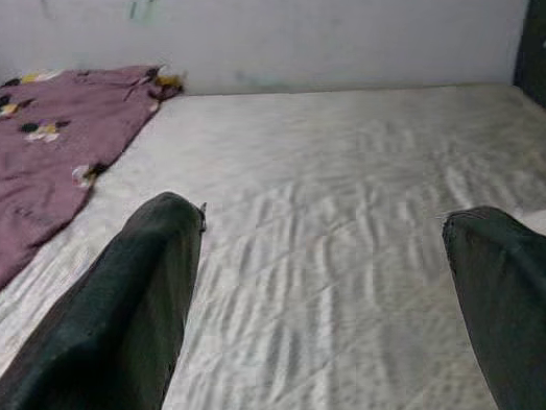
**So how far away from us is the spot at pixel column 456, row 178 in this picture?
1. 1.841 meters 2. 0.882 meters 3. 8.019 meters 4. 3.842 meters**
2.

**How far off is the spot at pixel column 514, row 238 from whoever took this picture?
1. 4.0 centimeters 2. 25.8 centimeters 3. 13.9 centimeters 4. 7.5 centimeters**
4.

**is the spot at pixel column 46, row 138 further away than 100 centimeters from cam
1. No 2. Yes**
2.

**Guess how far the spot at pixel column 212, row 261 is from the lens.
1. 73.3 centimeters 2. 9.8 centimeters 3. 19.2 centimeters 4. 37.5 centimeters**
1.

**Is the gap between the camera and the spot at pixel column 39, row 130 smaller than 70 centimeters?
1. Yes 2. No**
2.

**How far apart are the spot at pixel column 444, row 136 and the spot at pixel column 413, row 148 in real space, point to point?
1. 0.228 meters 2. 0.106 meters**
2.

